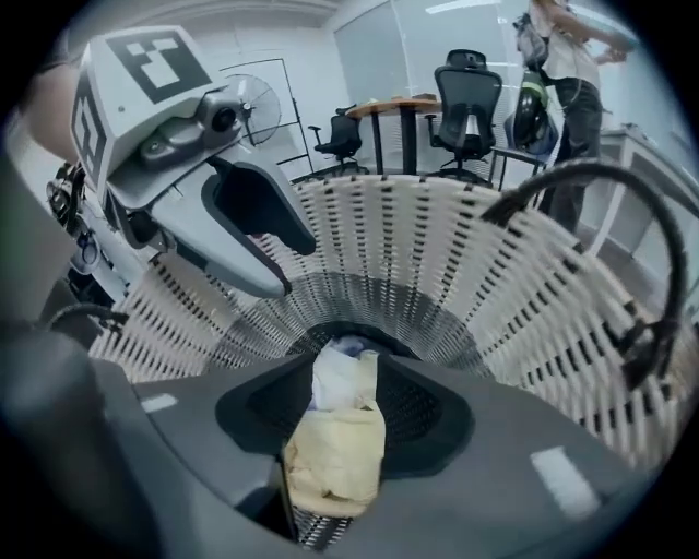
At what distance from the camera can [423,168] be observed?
1774 mm

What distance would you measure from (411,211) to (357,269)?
0.385 ft

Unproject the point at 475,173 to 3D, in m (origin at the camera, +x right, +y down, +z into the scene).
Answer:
(1.420, -1.129, 1.384)

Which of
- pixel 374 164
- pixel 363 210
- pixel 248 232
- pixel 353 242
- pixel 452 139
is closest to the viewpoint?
pixel 248 232

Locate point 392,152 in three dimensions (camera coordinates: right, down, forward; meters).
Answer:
(0.634, -1.719, 1.965)

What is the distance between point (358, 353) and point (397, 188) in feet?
1.004

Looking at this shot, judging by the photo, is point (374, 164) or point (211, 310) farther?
point (374, 164)

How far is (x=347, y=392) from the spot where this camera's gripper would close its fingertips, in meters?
0.224

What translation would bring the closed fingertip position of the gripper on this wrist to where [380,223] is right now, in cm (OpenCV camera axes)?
(4.5, -11.2, 7.4)

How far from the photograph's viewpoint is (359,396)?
25.8cm

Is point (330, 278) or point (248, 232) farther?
point (330, 278)

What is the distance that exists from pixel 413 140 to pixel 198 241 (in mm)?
1946

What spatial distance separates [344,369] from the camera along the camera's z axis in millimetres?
292

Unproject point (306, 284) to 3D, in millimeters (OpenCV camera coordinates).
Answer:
(-73, 17, 290)

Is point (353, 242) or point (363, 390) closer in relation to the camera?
point (353, 242)

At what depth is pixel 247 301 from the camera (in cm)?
24.3

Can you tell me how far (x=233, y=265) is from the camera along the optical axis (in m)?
0.084

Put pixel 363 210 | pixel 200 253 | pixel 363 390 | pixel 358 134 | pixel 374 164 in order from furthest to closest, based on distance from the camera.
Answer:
pixel 374 164 > pixel 358 134 > pixel 363 390 > pixel 363 210 > pixel 200 253

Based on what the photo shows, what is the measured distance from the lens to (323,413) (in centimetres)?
24.8

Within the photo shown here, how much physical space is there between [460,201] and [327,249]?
0.179 metres

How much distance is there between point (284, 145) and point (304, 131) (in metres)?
0.369

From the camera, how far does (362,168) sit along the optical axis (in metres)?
2.185

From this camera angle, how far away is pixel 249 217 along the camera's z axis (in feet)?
0.445

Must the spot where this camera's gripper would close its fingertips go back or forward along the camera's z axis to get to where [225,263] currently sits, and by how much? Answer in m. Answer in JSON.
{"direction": "back", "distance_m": 0.026}

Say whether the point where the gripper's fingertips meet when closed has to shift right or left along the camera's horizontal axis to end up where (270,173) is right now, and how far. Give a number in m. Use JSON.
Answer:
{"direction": "left", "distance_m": 0.054}

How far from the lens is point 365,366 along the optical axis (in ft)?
0.953

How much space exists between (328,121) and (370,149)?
779mm
